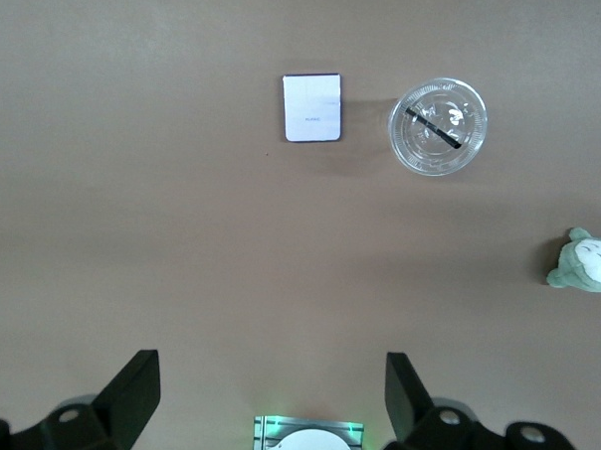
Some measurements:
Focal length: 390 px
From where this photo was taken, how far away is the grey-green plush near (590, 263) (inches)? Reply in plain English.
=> Relative to the camera, the grey-green plush near (590, 263) sits at a depth of 20.2 inches.
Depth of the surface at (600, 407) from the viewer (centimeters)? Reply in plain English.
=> The estimated depth of the surface at (600, 407) from the camera is 66.2 centimeters.
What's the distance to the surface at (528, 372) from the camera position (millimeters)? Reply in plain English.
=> The camera is separated from the surface at (528, 372) by 645 millimeters.
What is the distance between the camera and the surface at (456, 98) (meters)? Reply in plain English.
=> The surface at (456, 98) has a depth from the camera of 0.382 meters.
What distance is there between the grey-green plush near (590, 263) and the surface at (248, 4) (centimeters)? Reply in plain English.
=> From the grey-green plush near (590, 263) to the surface at (248, 4) it is 56.8 centimeters.
